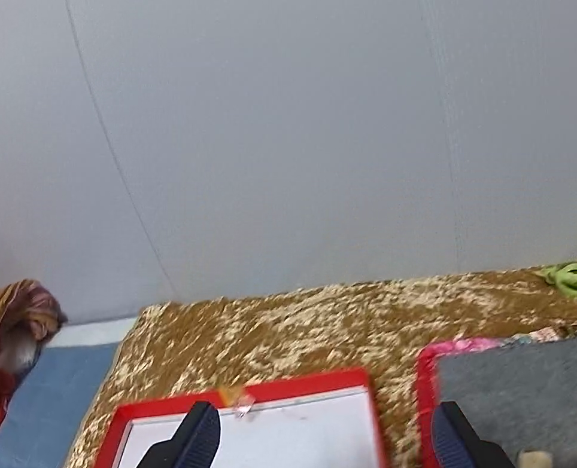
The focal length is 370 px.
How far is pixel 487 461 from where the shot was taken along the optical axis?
0.067 meters

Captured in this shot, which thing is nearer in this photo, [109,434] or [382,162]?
[109,434]

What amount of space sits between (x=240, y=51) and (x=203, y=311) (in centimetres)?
32.2

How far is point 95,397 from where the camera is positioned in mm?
387

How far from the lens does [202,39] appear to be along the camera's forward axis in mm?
357

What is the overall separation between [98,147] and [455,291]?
472 mm

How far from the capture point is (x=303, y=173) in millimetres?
403

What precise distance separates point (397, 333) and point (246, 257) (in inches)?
8.25

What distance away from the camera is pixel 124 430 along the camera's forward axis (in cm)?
31.6

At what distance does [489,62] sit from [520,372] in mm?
302

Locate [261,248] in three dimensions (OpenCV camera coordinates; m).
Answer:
(-0.033, 0.018, 0.452)

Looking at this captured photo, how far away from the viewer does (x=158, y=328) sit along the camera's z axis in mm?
464

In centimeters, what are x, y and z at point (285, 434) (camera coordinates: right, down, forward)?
(-0.5, 16.6, 27.5)

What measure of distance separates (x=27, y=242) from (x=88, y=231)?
0.166m

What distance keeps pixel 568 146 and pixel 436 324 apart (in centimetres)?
25.8

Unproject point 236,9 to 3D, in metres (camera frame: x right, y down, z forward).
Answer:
(-0.059, -0.240, 0.337)

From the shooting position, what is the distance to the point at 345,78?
1.151ft

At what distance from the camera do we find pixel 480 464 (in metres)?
0.067

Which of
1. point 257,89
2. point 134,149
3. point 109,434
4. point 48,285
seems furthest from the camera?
point 48,285

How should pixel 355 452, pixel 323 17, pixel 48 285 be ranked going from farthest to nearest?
pixel 48 285 > pixel 323 17 > pixel 355 452

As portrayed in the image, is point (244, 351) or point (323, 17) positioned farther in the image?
point (244, 351)

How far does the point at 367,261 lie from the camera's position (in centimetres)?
42.9

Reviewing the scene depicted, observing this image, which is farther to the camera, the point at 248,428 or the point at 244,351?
the point at 244,351
